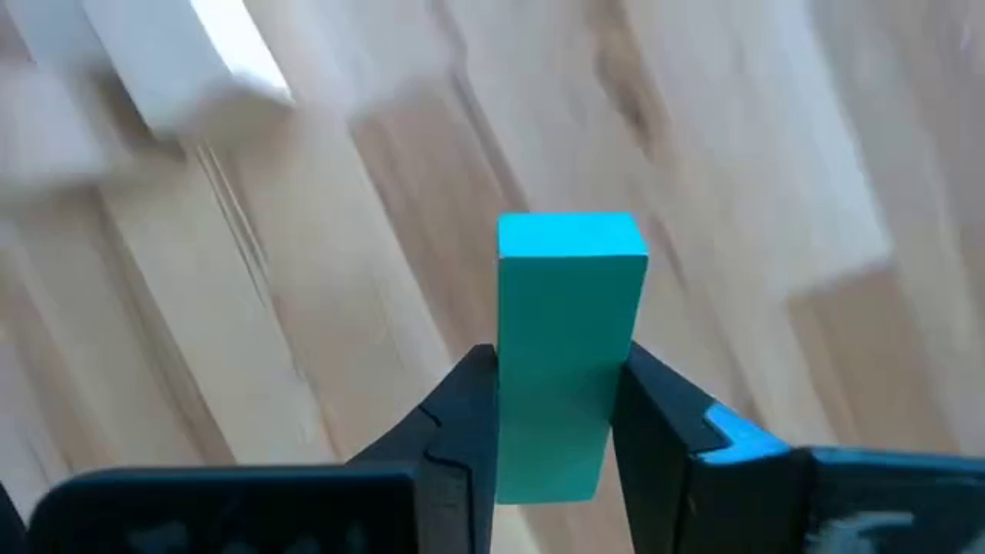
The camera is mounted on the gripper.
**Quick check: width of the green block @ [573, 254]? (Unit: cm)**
2.3 centimeters

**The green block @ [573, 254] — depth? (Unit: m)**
0.079 meters

